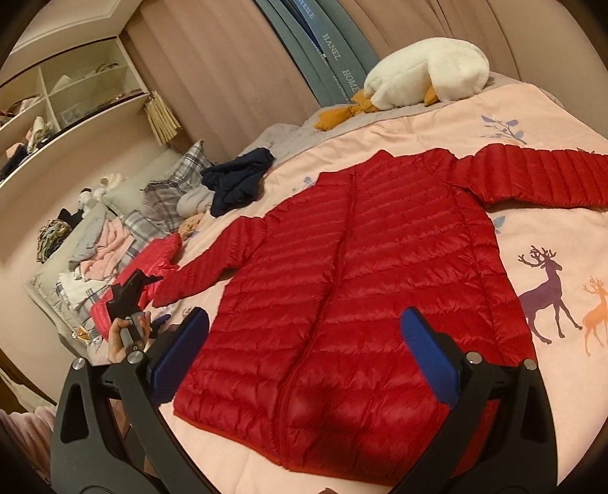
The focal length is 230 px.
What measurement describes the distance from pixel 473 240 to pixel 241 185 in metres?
0.73

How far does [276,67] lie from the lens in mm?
1117

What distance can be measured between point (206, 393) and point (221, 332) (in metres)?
0.11

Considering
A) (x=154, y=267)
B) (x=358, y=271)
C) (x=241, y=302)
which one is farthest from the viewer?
(x=154, y=267)

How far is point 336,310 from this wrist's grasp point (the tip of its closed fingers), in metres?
0.11

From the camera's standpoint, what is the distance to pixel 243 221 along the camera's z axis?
524 mm

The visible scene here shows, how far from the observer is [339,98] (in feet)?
3.91

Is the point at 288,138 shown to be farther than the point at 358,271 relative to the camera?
Yes

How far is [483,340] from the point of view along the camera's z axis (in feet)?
0.41

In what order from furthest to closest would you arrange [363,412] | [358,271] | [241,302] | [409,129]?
[409,129], [241,302], [358,271], [363,412]

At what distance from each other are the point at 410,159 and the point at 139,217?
116.7 centimetres

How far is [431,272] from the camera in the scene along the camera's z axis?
20.3cm

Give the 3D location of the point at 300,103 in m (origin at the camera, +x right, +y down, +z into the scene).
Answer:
(-0.023, -0.853, 1.262)

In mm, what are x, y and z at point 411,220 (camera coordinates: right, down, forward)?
(134, -27, 272)

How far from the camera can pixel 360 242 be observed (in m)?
0.30

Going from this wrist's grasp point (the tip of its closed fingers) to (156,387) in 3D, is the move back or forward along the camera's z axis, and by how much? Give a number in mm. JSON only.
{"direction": "back", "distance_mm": 74}

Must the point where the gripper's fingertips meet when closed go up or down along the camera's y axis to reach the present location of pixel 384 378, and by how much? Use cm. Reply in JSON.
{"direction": "down", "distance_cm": 6.3}

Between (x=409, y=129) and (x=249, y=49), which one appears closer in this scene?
(x=409, y=129)

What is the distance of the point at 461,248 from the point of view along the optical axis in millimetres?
200

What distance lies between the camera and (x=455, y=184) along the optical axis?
0.886 feet

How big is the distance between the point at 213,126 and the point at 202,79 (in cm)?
38.3

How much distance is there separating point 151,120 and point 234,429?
2.00 metres

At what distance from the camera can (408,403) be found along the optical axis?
0.382 ft

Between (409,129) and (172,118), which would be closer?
(409,129)

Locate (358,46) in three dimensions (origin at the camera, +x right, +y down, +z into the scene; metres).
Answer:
(0.293, -1.065, 0.924)

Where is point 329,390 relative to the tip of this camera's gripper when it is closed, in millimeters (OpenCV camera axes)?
(18, 77, 23)

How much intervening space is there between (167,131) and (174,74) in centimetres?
46.5
